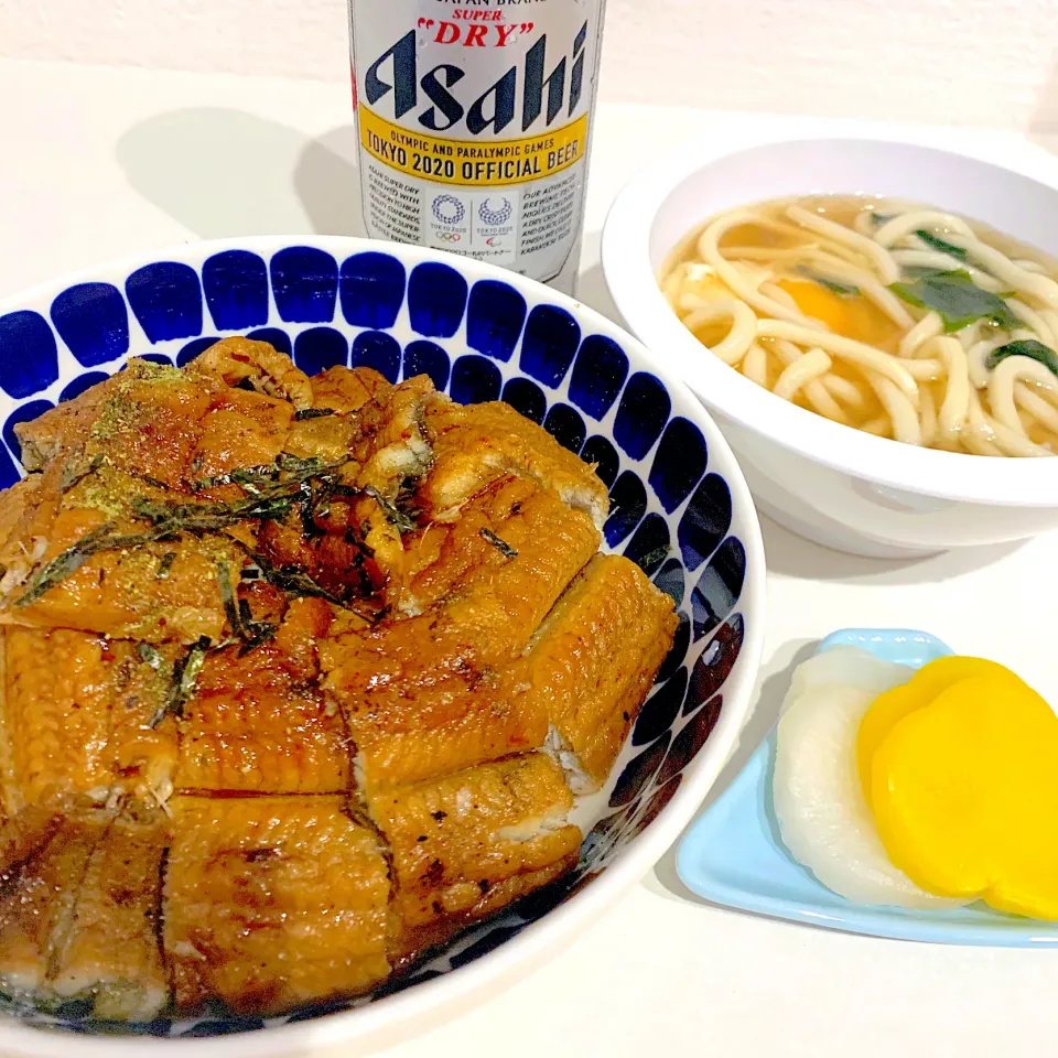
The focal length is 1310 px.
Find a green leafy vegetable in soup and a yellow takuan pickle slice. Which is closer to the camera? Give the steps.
Green leafy vegetable in soup: at (956, 300), depth: about 34.8 cm
Yellow takuan pickle slice: at (913, 702), depth: about 26.4 cm
Compare the depths: 26.4 < 34.8
Closer: yellow takuan pickle slice
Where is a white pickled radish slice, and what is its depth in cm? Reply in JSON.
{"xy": [834, 780], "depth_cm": 25.7}
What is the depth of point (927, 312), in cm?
34.5
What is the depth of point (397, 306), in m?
0.290
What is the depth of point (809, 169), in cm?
36.1
